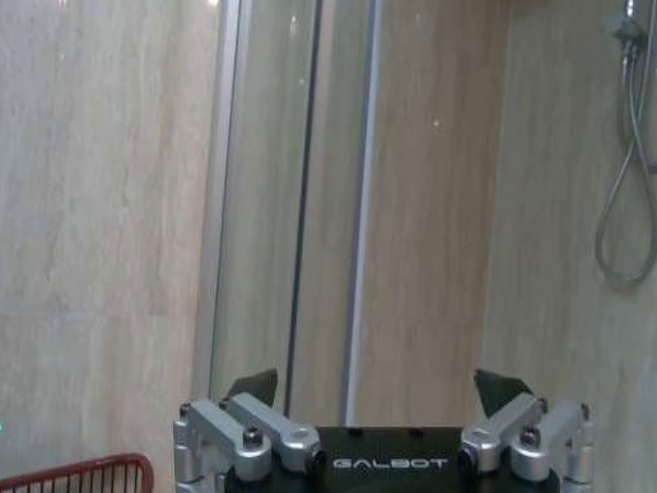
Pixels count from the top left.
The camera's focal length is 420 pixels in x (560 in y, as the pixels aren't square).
### For this photo, is pixel <57, 162> or pixel <390, 57> closer to the camera?
pixel <57, 162>

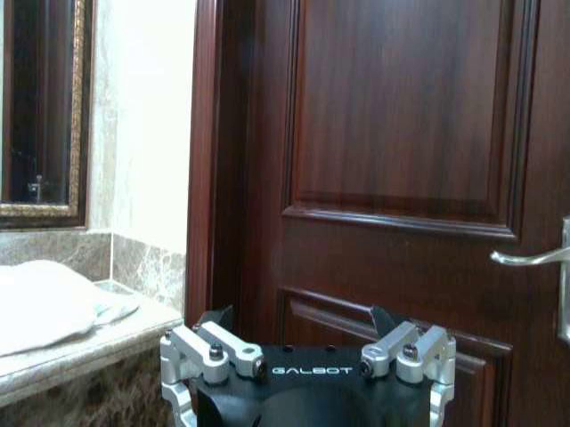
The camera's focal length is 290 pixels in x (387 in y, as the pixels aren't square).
### For this photo, is pixel <549, 367> or pixel <325, 87> closer to the camera?
pixel <549, 367>

